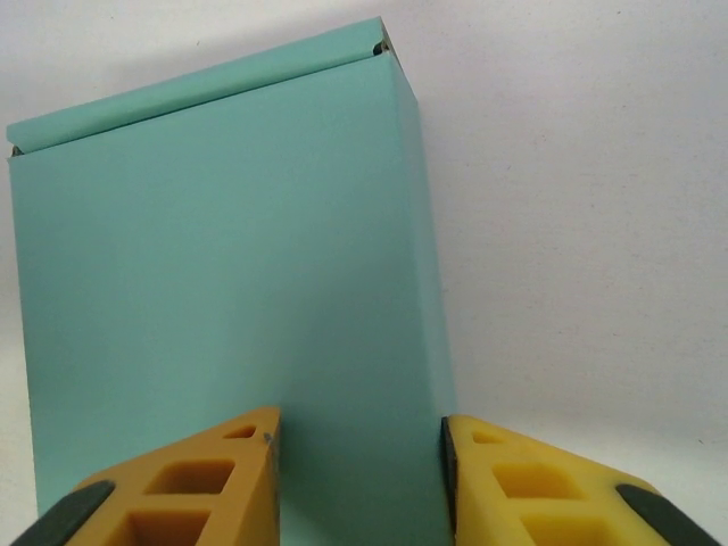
how far is the point at (x=325, y=357) from the paper box at (x=228, y=262) in real life
Use mm. No need to be exact.

Close to 30 millimetres.

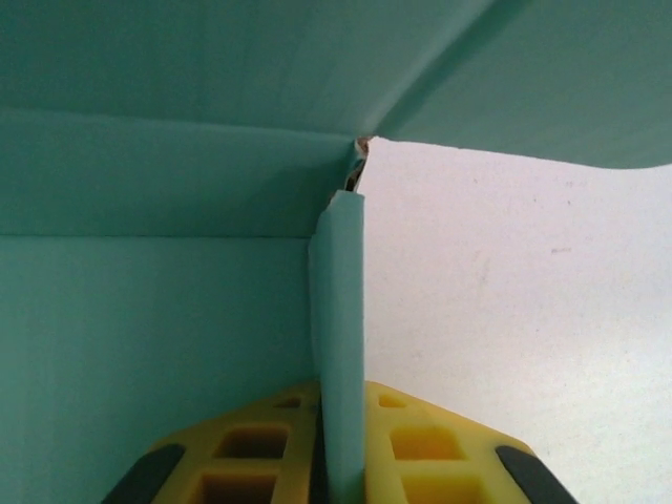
how far is the box at (x=158, y=326) from the point at (x=147, y=444) in real life
Use mm. No need to be exact.

Close to 25 millimetres.

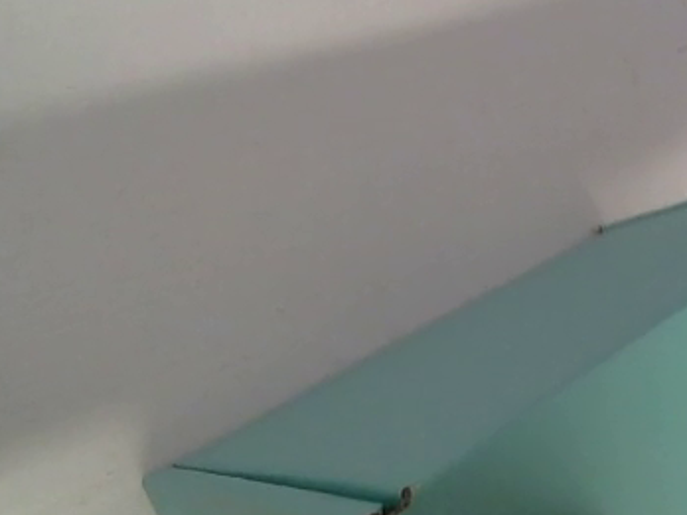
how far is the point at (x=20, y=0) from the point at (x=299, y=496) in real life
Use mm. No need to be exact.

Close to 127 millimetres.

